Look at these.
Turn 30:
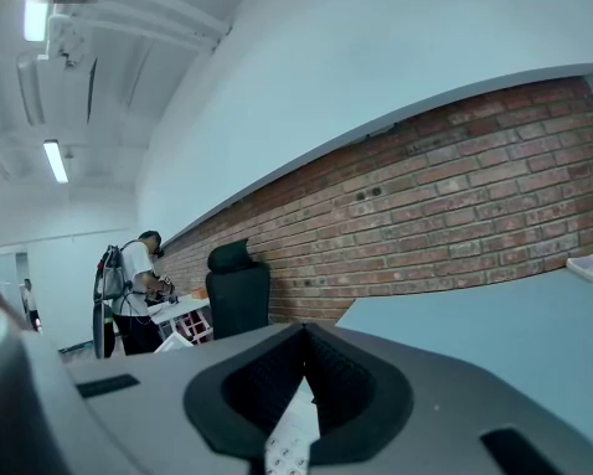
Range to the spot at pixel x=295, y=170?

about 934 mm

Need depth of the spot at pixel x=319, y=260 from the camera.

about 918 mm

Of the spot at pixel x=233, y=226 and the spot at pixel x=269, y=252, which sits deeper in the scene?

the spot at pixel x=233, y=226

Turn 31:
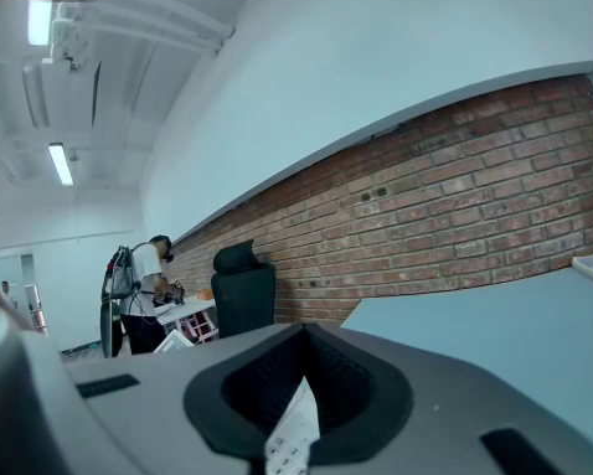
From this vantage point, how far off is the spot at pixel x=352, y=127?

about 606 mm

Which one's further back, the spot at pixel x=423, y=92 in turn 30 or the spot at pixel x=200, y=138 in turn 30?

the spot at pixel x=200, y=138 in turn 30

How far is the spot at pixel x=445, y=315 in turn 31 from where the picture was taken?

about 446 mm

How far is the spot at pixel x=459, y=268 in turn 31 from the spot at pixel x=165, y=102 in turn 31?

about 3098 mm

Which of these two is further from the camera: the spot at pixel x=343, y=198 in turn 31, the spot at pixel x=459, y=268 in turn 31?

the spot at pixel x=343, y=198 in turn 31

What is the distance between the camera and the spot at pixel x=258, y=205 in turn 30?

about 1139 mm

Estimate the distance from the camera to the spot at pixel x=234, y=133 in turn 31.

about 1038 mm

